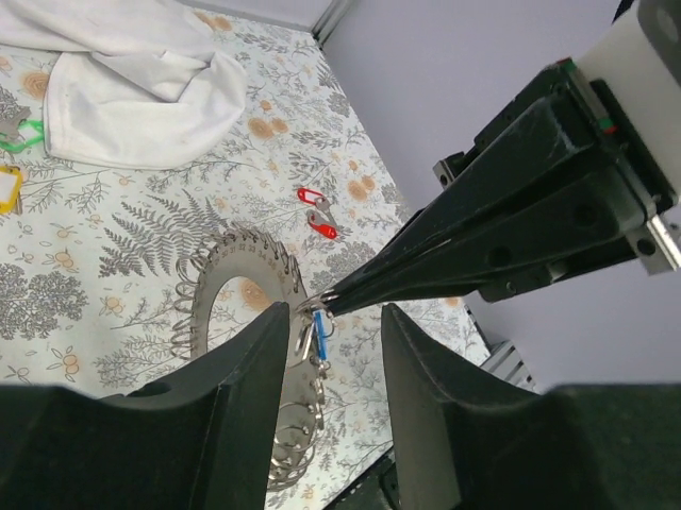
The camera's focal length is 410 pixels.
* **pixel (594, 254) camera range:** 166 mm
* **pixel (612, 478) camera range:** 31 mm
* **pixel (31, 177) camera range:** 386 mm
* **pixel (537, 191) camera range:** 146 mm
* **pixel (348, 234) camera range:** 626 mm
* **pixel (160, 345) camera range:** 391 mm
